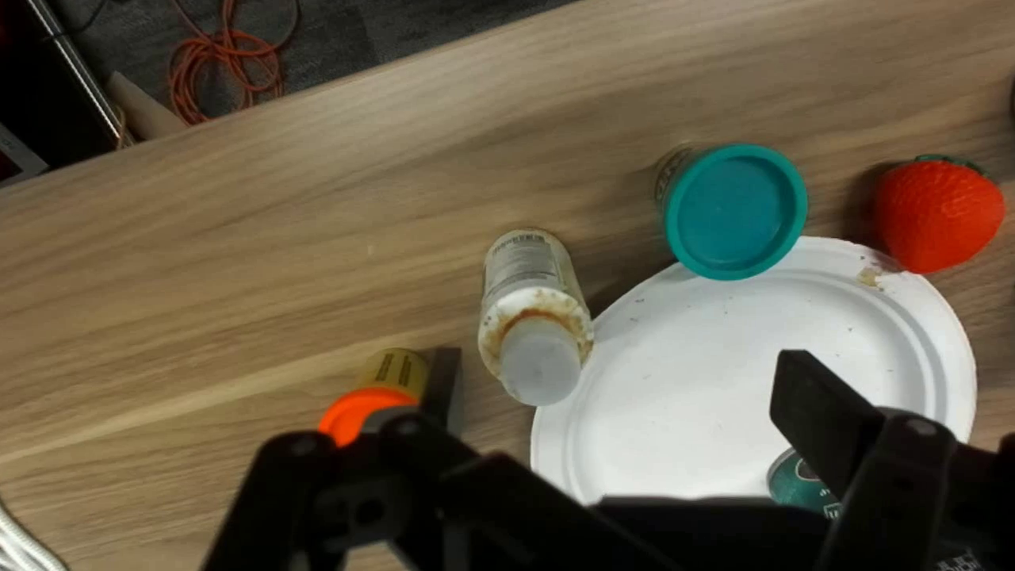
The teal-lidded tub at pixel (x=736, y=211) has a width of 5.1 cm.
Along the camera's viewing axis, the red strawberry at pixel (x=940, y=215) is 22.5 cm out.
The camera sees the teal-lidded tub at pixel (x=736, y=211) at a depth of 21.2 cm.
